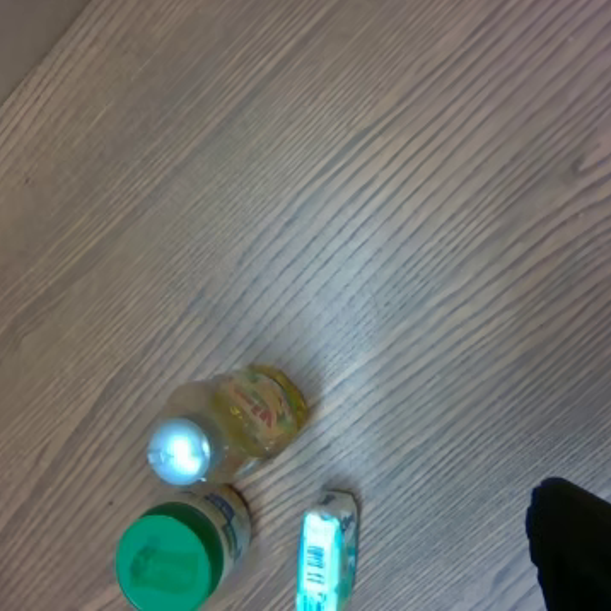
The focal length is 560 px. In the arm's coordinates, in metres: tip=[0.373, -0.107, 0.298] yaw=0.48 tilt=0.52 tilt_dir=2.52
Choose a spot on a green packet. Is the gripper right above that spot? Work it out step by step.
Green packet: pixel (328, 535)
Spot straight below the gripper: (376, 366)
Offset right in the picture ≈ -0.026 m
Offset up in the picture ≈ -0.102 m
Picture right, in the arm's axes = (cos(yaw), sin(yaw)) = (cos(0.48), sin(0.48)) = (0.887, 0.462)
Picture up, in the arm's axes = (-sin(yaw), cos(yaw)) = (-0.462, 0.887)
Move = offset right · picture right + offset up · picture up = -0.026 · (0.887, 0.462) + (-0.102) · (-0.462, 0.887) = (0.024, -0.102) m
Goal = tip + move = (0.373, -0.107) + (0.024, -0.102) = (0.397, -0.209) m
Length of the move = √(0.024² + (-0.102)²) = 0.105 m
Lined up (within 0.02 m)? 0.105 ≥ 0.02, so no
